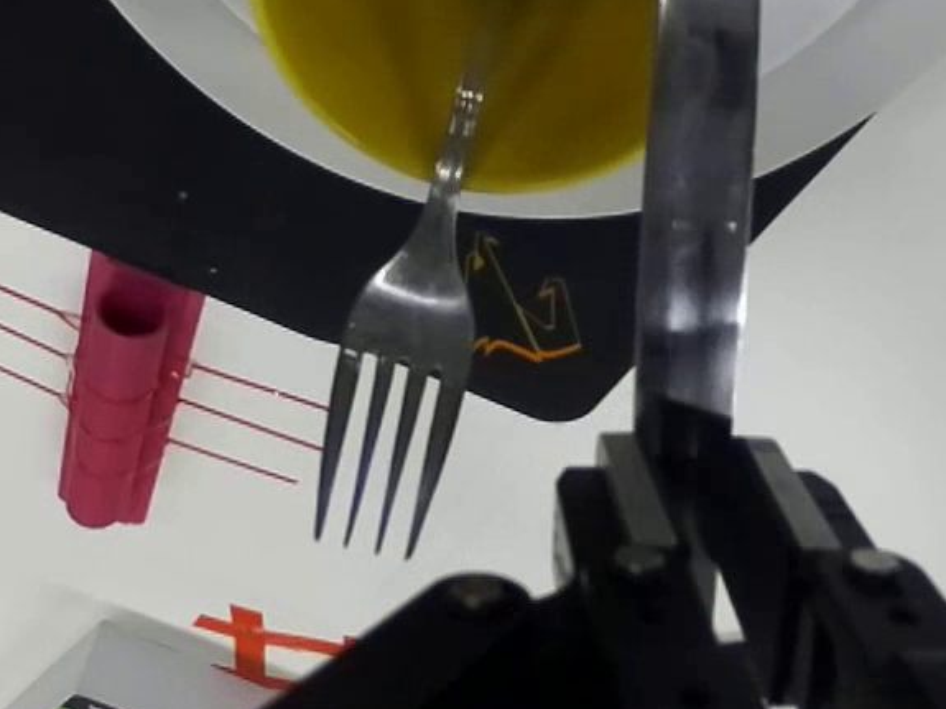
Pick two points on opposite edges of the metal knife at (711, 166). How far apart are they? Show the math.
True size ≈ 1.5 cm
Opposite edges: (645, 162), (752, 169)
Size in the image = √((752 - 645)² + (169 - 162)²) = 107 px
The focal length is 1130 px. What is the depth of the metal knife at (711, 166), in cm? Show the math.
Depth = focal length × true size / size in the image = 1130 × 1.5 / 107 = 15.8 cm
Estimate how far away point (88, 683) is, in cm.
65.6
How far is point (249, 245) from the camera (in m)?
0.399
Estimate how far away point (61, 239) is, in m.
0.418
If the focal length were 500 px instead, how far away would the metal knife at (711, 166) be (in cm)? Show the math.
Depth = focal length × true size / size in the image = 500 × 1.5 / 107 = 7.0 cm
